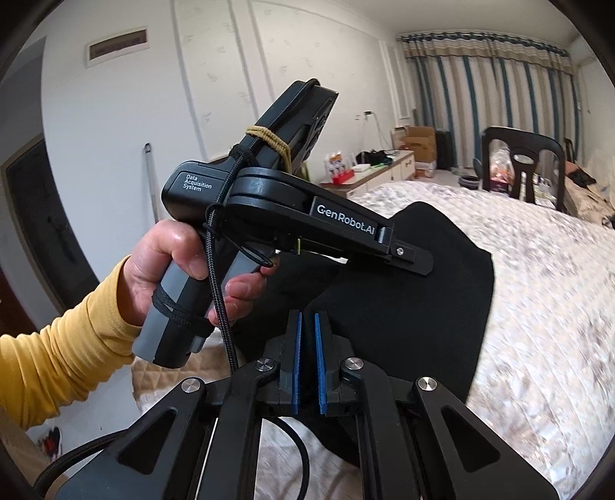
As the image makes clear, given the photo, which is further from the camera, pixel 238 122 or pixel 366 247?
pixel 238 122

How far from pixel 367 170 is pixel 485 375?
2.094 metres

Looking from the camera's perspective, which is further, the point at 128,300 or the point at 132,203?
the point at 132,203

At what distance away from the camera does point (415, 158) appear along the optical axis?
2862 millimetres

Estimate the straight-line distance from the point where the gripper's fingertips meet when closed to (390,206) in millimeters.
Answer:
368

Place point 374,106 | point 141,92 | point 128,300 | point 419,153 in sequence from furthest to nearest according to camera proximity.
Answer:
point 419,153, point 374,106, point 141,92, point 128,300

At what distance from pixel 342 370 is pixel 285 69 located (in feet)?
6.847

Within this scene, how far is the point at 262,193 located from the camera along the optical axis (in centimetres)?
9.2

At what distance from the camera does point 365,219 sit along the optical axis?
0.114 meters

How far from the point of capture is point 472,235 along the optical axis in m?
0.288

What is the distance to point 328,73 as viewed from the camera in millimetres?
1779

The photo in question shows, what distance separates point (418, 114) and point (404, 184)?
3.877 meters

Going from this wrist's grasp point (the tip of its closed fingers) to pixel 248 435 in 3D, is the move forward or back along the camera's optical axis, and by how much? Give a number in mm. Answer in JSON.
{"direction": "back", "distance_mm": 81}

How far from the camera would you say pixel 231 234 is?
117 millimetres

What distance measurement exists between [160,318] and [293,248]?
0.092 metres

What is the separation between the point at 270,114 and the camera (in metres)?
0.123

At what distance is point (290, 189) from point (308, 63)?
2.259 m

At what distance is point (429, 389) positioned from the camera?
63mm

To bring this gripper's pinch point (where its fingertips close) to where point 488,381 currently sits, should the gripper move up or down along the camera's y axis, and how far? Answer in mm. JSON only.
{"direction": "down", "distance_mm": 59}

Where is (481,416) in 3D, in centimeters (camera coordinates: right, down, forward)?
(12.3, 11.1, 10.3)

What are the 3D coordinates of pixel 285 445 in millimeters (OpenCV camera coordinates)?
(-15, 131, 127)

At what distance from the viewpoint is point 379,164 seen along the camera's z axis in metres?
2.123

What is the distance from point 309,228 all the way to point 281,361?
5.6 centimetres

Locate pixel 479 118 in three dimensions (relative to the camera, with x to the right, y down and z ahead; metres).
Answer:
(2.712, -2.185, 2.476)

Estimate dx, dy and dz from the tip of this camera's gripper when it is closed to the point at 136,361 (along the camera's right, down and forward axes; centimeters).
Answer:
(-20.2, 8.6, 7.8)

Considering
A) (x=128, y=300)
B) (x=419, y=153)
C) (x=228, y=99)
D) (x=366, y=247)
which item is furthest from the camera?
(x=419, y=153)

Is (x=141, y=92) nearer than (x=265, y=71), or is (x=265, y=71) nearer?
(x=141, y=92)
